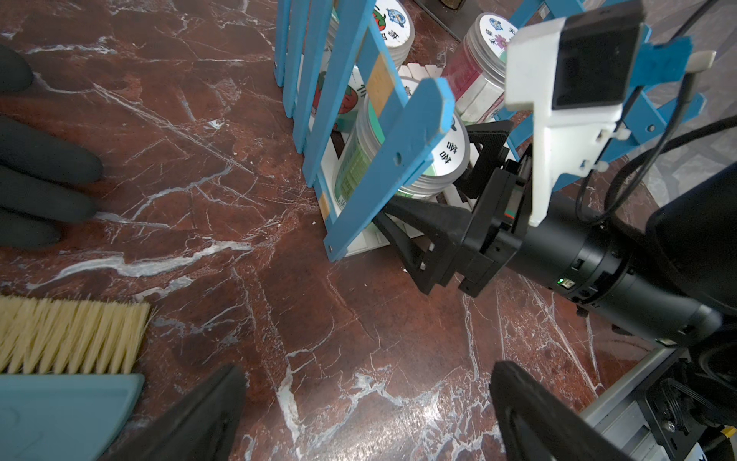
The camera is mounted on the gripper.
How far into the scene is the spot at x=62, y=383, counting from the camera, in cm?
Answer:
14.4 cm
Estimate how far from the lens the spot at x=189, y=256 is. Use cm.
Answer:
19.4 cm
How far away from the viewer does the spot at x=219, y=423 sit, in cm?
Answer:
8.2 cm
I need to know which is nearer the camera, the spot at x=585, y=36 or the spot at x=271, y=303.
Answer:
the spot at x=585, y=36
between the spot at x=128, y=380 and the spot at x=584, y=380 which is further from camera
Answer:
the spot at x=584, y=380
